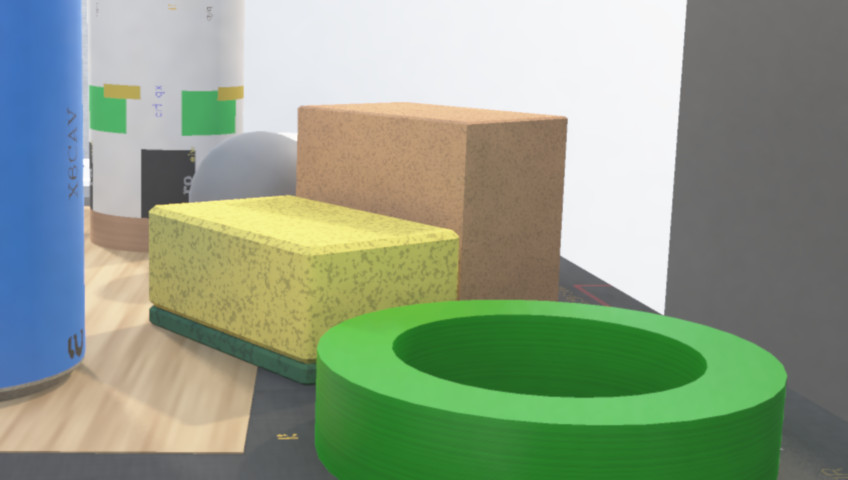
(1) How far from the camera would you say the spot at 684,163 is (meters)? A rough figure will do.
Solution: roughly 0.76 meters
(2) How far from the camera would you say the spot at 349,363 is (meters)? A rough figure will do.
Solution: roughly 0.28 meters
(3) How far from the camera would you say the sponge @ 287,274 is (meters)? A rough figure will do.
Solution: roughly 0.34 meters
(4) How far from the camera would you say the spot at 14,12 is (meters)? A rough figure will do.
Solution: roughly 0.30 meters
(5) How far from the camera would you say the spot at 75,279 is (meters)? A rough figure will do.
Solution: roughly 0.33 meters
